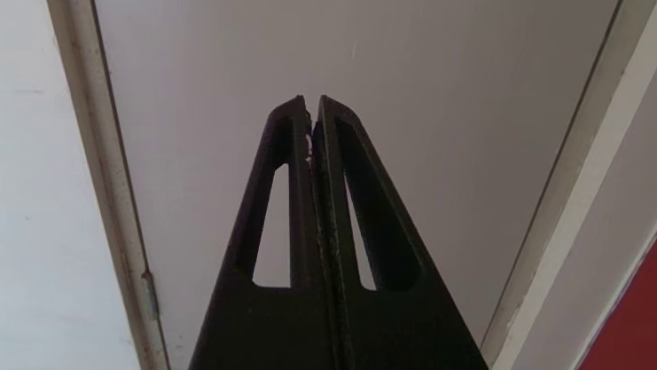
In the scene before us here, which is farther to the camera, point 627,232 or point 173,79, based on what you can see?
point 627,232

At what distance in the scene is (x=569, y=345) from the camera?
0.880 meters

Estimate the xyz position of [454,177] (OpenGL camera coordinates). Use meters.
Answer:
(0.147, 0.011, -0.709)

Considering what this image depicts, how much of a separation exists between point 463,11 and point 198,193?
0.378 m

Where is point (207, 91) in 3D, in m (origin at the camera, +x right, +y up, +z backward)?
(-0.133, 0.102, -0.613)

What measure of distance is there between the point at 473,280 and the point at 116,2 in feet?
1.960

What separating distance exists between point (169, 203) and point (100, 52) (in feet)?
0.746

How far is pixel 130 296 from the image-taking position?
838 mm

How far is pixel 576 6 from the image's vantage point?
0.564 meters

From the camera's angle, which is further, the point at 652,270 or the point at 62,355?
the point at 62,355

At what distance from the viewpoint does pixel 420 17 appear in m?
0.564

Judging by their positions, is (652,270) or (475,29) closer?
(475,29)

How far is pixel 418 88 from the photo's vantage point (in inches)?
24.41

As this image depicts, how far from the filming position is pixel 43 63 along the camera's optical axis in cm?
54.5

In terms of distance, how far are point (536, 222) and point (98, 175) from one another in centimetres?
54.7

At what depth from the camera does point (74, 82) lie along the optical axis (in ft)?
1.880

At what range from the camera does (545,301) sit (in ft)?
2.673

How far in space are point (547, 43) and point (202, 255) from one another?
1.661ft

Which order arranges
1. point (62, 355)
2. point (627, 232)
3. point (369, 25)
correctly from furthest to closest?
point (62, 355), point (627, 232), point (369, 25)

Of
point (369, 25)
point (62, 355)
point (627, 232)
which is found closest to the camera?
point (369, 25)

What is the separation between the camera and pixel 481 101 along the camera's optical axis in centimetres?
63.5

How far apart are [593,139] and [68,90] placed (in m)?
0.573

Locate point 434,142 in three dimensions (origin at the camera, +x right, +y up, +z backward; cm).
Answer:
(11.7, 5.0, -67.2)
